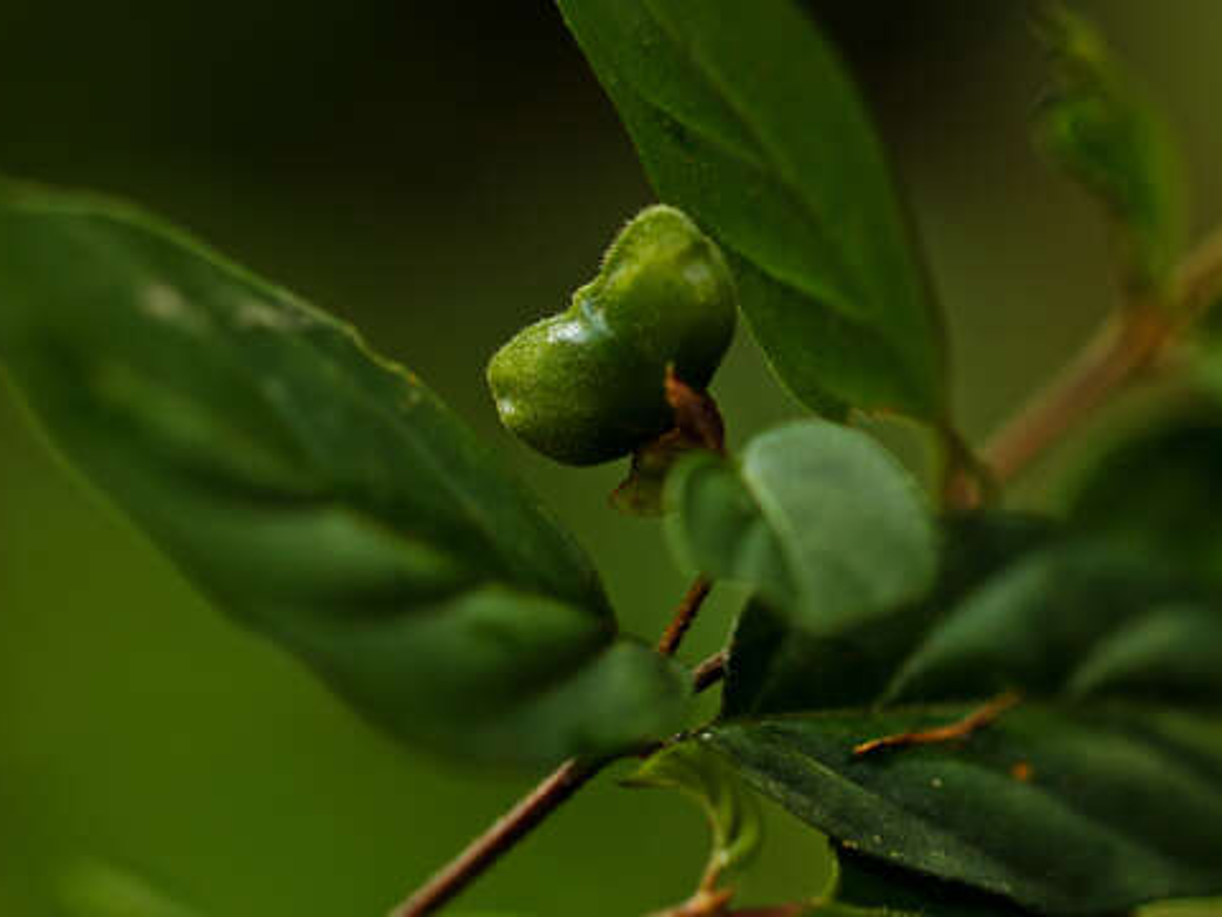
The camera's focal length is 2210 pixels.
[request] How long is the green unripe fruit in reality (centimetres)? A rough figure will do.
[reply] 1 centimetre
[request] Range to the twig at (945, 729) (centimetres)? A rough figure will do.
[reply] 9 centimetres
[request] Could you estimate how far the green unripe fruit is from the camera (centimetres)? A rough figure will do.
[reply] 9 centimetres
